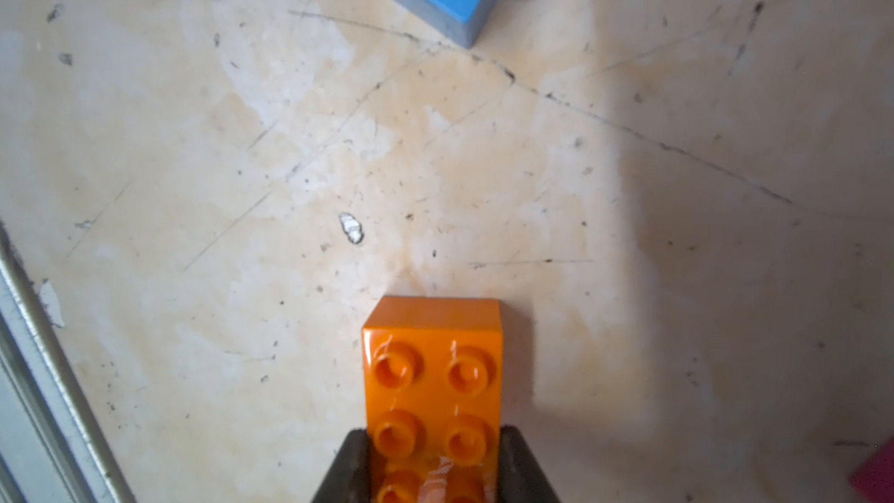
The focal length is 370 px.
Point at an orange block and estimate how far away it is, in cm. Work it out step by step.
Pixel: (431, 340)
Edges: (366, 408), (499, 412)
Apparent size = sqrt((499 - 366)^2 + (412 - 408)^2) = 133 px
Real size: about 3.0 cm
Distance = focal length * real size / apparent size = 370 * 3.0 / 133 = 8.3 cm
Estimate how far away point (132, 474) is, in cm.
13.0
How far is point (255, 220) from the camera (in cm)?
10.4
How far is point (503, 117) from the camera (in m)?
0.090
